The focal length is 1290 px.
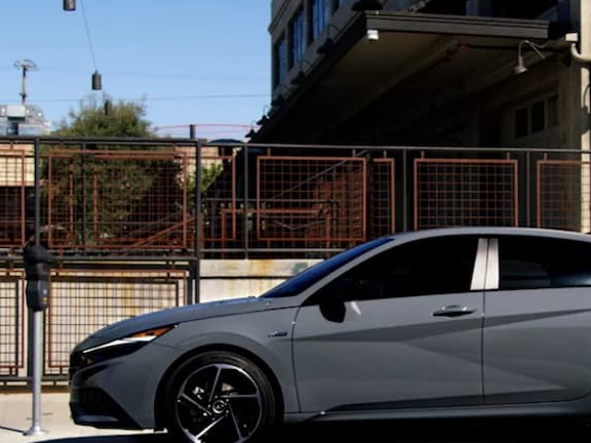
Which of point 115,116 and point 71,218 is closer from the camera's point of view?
point 71,218

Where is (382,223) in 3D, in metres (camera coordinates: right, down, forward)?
(0.92, 0.02, 13.70)

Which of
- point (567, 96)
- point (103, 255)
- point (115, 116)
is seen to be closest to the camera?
point (103, 255)

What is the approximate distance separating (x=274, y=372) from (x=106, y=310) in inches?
190

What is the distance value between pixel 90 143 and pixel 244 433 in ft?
16.9

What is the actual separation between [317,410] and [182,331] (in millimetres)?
1042

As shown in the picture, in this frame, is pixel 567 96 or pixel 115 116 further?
pixel 115 116

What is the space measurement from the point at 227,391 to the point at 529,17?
15034 mm

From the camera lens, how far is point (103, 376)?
869 cm

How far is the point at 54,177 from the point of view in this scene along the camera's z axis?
13.3 m

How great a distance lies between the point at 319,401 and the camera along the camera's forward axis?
867 cm

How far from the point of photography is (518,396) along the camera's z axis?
8794 millimetres

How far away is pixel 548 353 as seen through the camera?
8748 millimetres

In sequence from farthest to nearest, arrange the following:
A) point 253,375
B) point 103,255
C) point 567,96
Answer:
point 567,96 > point 103,255 > point 253,375

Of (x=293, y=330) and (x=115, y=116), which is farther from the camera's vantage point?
(x=115, y=116)

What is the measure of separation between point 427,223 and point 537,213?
1.23m

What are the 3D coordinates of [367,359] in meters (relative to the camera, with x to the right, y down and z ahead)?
(0.49, 0.93, 8.66)

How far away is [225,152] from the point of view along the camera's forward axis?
44.3ft

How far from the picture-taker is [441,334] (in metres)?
8.70

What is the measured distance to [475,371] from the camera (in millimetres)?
8742

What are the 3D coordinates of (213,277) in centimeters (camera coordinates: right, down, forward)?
(-82, 57, 1325)

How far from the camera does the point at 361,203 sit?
13688mm

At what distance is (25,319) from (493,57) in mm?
9378
